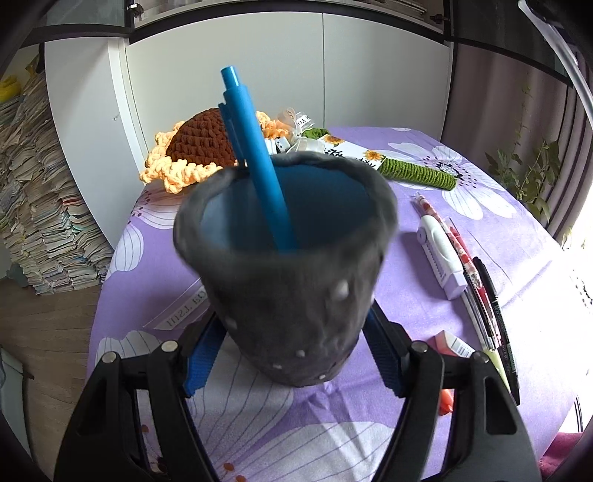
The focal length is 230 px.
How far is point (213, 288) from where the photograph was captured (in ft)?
0.19

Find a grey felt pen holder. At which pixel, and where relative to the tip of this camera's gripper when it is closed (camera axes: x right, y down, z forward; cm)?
(289,267), offset (-0.2, -2.9, -7.9)

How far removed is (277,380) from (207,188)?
10.2 cm

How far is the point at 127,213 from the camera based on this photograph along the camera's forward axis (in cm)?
53.7

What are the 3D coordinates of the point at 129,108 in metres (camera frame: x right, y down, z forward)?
(-0.444, -0.352, 0.395)

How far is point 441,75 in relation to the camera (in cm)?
54.1

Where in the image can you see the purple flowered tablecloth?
(500,230)

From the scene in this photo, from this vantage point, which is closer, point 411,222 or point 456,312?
point 456,312

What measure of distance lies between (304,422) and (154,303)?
0.14m

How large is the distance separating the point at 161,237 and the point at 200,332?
0.535 feet

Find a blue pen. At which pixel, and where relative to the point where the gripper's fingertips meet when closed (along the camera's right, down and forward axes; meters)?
(256, 163), offset (-0.015, -0.064, -0.050)

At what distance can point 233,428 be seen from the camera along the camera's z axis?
0.09 meters

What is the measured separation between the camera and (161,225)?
0.722 ft

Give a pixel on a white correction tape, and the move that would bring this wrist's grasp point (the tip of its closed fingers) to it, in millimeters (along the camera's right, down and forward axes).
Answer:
[441,256], offset (111, -24, 20)

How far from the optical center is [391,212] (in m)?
0.07

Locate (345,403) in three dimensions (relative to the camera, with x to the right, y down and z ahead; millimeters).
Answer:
(27, 90, 102)

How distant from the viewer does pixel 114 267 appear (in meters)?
0.17

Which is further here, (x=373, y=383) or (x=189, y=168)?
(x=189, y=168)

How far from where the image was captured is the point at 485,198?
0.814ft

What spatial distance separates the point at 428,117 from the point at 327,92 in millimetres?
440

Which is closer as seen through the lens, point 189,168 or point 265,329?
point 265,329
